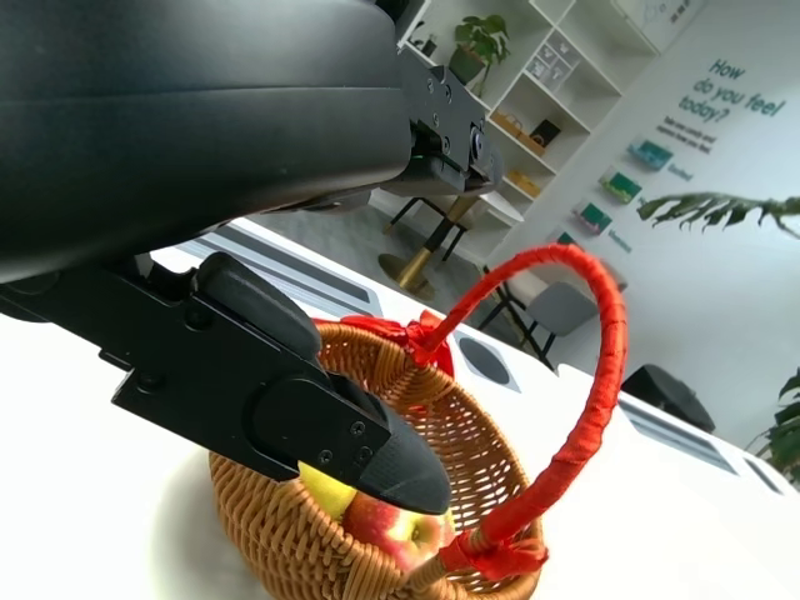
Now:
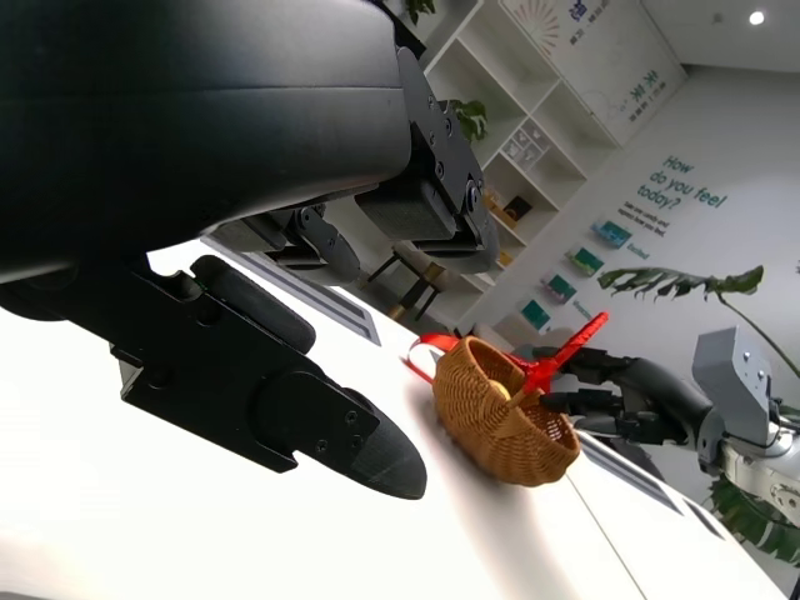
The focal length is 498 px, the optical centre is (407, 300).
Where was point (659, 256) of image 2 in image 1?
[704, 178]
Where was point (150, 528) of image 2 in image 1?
out of view
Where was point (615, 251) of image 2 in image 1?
[655, 174]
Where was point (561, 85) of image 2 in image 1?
out of view
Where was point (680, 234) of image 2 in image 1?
[728, 150]
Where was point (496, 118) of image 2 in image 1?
[519, 33]
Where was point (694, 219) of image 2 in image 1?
[744, 132]
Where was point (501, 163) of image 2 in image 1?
[526, 84]
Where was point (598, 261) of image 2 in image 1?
[635, 186]
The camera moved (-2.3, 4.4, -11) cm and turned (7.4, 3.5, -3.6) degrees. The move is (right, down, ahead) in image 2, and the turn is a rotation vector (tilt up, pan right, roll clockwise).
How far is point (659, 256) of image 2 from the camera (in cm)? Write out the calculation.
In image 1: (704, 178)
Lens distortion: small
Corrected for the turn = (704, 178) rotated by (-7.4, -3.5, 3.6) degrees = (663, 264)
Disparity in y = 264 - 256 = 8 px, too small to triangulate
Estimated depth ~ 310.2 cm
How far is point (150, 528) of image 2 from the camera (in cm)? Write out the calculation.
In image 1: out of view, so can't triangulate
Estimated depth ~ 24.4 cm
